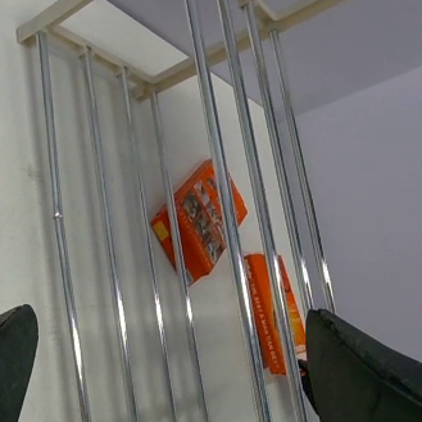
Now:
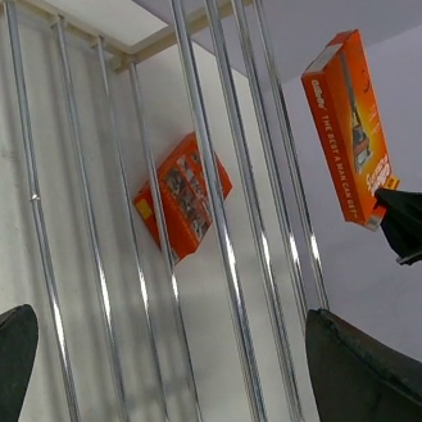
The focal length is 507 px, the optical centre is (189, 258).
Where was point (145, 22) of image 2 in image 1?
[167, 54]
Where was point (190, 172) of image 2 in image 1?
[206, 197]
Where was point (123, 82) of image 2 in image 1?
[145, 110]
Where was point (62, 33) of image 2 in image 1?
[89, 63]
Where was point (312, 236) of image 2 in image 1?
[323, 261]
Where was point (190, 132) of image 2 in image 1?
[207, 159]
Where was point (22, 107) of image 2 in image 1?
[49, 130]
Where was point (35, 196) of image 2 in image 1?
[57, 214]
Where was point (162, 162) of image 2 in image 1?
[179, 186]
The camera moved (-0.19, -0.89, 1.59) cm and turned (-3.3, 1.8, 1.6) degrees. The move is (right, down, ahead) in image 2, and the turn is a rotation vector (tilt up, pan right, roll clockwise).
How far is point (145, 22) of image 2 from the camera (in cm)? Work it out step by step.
In image 1: (167, 54)
Lens distortion: small
With the camera's turn undone = (167, 54) rotated by (3.3, -1.8, -1.6) degrees = (144, 20)
Shift in y = 20 - 22 = -2 px, too small to triangulate
Depth by eye: about 68.2 cm
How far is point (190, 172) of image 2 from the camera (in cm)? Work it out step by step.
In image 1: (206, 197)
Lens distortion: small
With the camera's turn undone = (206, 197) rotated by (3.3, -1.8, -1.6) degrees = (188, 167)
Shift in y = 167 - 172 = -5 px, too small to triangulate
Depth by eye: about 64.3 cm
